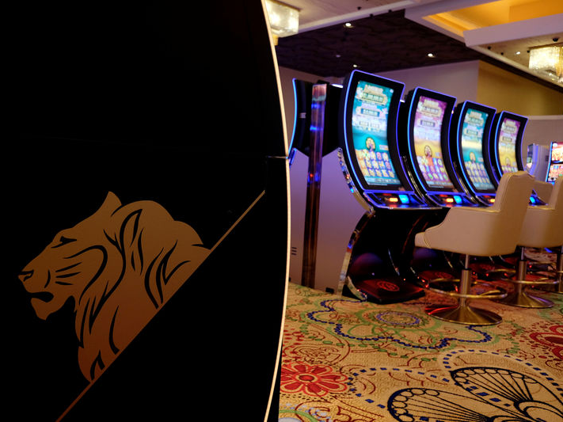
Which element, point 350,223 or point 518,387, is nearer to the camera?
point 518,387

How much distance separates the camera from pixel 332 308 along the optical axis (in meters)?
3.36

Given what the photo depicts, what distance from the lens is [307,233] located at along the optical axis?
387 centimetres

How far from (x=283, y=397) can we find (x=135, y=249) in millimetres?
1468

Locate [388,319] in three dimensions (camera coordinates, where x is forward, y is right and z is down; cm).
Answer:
(315, 67, 68)

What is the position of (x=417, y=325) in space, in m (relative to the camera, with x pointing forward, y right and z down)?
(3.06, 0.83, 0.69)

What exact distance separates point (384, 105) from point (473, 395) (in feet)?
7.43

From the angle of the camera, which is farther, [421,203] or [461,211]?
[421,203]

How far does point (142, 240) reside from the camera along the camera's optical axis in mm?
685

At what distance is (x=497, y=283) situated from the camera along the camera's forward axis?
15.0 ft

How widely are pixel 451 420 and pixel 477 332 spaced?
1267mm

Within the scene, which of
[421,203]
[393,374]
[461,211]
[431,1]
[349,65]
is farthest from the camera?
[349,65]

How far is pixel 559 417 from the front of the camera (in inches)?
74.5

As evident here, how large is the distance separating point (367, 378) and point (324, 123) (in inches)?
78.8

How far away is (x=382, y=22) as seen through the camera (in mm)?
7224

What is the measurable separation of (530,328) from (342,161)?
5.23 feet

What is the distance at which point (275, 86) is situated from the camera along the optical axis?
32.8 inches

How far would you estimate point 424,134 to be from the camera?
4161 millimetres

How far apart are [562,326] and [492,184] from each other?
2.06m

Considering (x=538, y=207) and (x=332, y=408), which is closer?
(x=332, y=408)

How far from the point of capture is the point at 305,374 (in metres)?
2.20

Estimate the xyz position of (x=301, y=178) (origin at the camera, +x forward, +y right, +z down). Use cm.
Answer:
(390, 15, -25)

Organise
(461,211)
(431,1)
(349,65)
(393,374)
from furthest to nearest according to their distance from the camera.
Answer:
(349,65) > (431,1) > (461,211) > (393,374)
